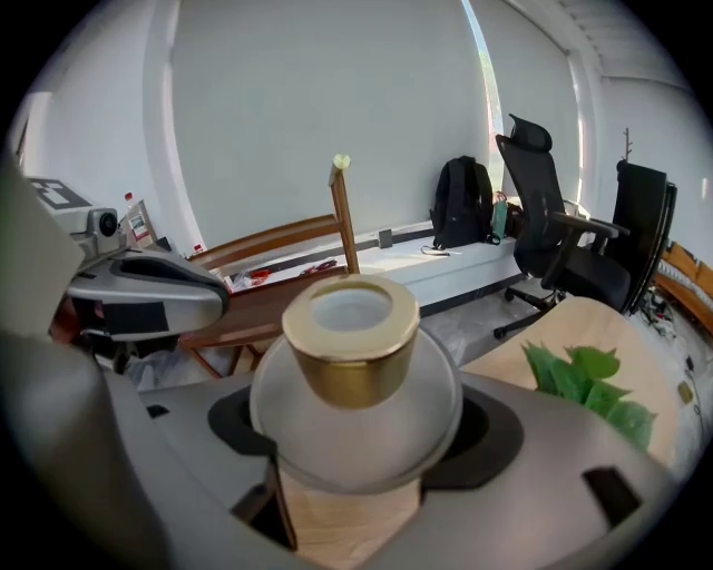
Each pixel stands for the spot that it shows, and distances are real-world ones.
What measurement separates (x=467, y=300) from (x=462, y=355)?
0.427 meters

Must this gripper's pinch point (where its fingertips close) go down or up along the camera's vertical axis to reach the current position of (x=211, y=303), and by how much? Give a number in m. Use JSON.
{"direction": "up", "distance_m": 0.041}

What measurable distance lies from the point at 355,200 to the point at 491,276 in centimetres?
99.0

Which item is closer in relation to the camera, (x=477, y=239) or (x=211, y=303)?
(x=211, y=303)

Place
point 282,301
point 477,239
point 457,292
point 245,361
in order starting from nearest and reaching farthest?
1. point 282,301
2. point 245,361
3. point 477,239
4. point 457,292

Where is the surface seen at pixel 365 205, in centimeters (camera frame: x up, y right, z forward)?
(41.1, 3.8, 81.9)

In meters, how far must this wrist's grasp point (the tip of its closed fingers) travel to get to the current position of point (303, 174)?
0.841

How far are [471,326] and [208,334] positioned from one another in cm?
127.7

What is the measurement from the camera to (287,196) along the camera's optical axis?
2.338 ft

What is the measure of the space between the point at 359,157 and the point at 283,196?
406 mm

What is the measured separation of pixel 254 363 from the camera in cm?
80.9

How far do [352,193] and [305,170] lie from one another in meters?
0.248

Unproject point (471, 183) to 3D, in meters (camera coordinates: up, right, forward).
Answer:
(0.530, 0.589, 0.699)

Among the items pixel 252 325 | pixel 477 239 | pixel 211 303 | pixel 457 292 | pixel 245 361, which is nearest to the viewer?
pixel 211 303

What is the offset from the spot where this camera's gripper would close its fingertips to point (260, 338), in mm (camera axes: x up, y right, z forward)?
(-103, -276, 326)

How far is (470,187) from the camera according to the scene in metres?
0.707

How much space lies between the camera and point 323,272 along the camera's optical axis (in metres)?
0.707

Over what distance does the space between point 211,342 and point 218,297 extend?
0.539 metres

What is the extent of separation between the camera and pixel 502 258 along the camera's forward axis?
35.07 inches

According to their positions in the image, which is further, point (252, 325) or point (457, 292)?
point (457, 292)

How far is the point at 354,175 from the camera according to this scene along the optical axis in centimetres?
73.3

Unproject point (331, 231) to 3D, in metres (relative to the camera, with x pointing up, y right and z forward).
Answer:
(0.119, -0.060, 0.359)

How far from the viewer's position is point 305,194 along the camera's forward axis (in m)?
0.726

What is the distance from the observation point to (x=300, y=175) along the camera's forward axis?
67.7 centimetres

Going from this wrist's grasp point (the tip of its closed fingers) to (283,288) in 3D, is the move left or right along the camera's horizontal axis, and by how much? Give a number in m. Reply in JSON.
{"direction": "left", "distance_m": 0.302}

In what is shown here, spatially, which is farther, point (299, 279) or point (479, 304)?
point (479, 304)

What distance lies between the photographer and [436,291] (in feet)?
2.997
